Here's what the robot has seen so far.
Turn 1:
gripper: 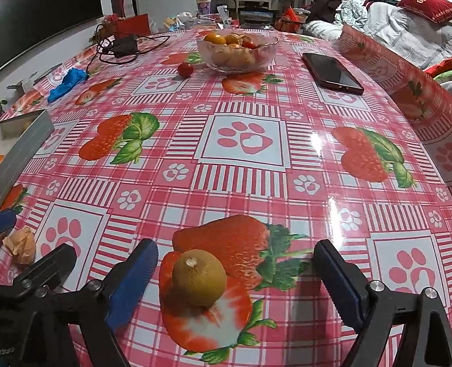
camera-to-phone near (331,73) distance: 10.6 in
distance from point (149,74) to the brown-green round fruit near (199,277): 12.7 in
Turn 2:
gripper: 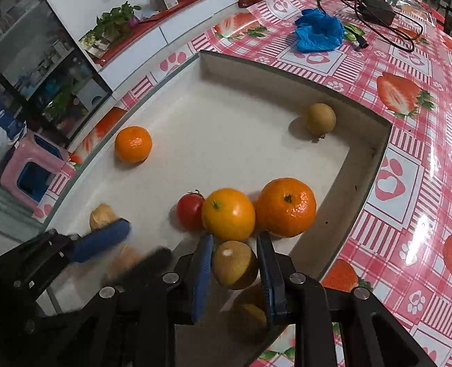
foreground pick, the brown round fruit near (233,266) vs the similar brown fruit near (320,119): The brown round fruit
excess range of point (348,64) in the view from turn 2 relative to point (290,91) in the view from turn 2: 1.0 in
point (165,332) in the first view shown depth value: 3.3 in
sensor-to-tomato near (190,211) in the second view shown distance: 5.3 in
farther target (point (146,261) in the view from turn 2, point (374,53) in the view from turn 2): Point (374,53) in the view from turn 2
